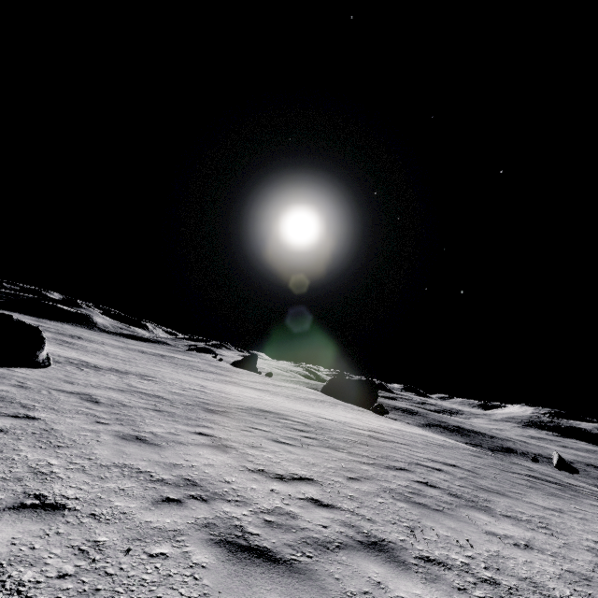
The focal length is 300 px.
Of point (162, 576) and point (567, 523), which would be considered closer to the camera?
point (162, 576)

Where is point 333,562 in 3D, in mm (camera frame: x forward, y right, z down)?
(3322, 379, 2933)

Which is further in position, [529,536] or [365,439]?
[365,439]

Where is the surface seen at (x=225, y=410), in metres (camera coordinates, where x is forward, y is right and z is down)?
(12.70, -3.11, 4.74)

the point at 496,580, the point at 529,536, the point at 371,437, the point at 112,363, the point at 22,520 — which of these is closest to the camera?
the point at 22,520

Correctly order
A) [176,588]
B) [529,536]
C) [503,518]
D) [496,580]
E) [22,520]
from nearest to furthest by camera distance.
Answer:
[176,588], [22,520], [496,580], [529,536], [503,518]

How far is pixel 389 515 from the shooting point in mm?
4984

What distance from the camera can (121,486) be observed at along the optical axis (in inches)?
159

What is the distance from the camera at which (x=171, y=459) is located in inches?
215

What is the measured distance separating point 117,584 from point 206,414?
29.9ft

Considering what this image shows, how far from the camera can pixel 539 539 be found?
5465 mm

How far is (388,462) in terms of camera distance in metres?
9.15

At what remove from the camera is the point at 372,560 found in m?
3.54

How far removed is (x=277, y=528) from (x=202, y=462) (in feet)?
7.93

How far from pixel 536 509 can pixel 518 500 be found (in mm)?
579

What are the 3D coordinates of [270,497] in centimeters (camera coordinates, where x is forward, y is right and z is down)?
(468, -45, 311)

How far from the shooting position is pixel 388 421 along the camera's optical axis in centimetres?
3047

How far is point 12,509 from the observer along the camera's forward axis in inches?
120

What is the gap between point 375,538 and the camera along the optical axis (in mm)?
4082

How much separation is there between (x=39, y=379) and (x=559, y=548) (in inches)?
611

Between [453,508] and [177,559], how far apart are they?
5.71m

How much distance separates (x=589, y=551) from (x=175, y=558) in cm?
728

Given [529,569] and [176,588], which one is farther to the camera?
[529,569]
